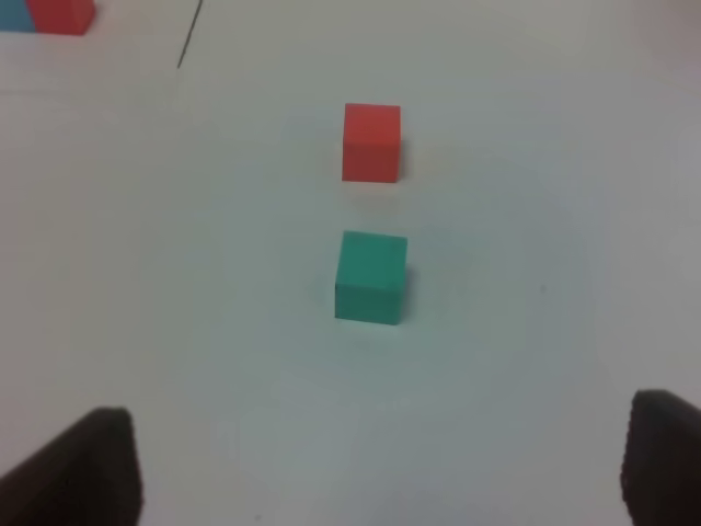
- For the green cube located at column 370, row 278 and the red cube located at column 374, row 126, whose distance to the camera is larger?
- the red cube
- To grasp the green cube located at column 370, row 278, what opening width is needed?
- roughly 3.9 cm
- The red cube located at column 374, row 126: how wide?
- roughly 3.9 cm
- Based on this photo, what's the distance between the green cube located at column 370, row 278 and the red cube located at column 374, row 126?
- roughly 13.5 cm
